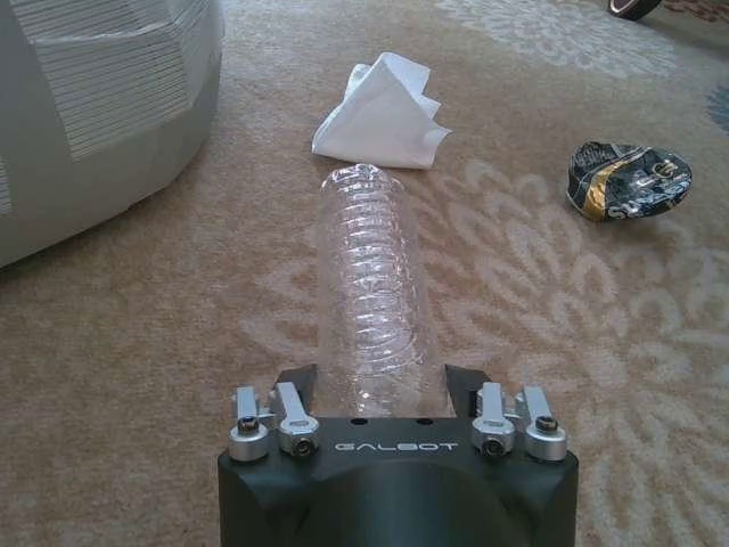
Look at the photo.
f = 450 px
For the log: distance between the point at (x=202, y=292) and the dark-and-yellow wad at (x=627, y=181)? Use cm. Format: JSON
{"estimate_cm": 36.5}

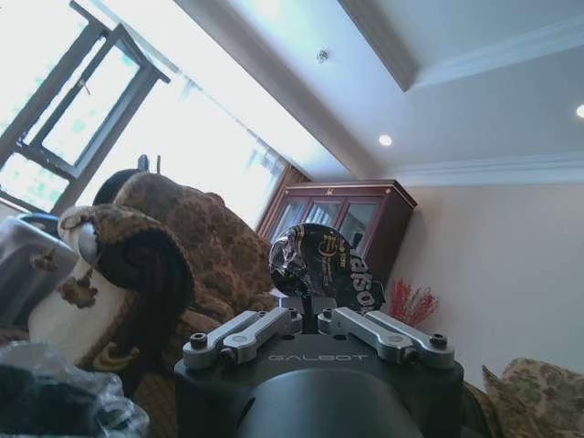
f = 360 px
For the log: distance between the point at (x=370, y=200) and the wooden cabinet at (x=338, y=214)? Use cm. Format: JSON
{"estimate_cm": 36.8}

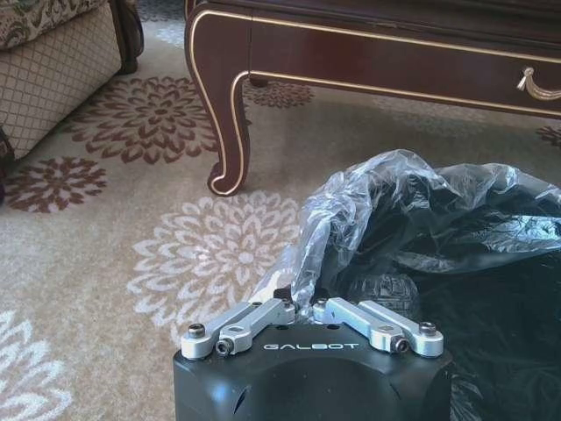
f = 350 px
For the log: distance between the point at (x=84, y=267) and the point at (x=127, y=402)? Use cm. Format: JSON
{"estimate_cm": 27.9}

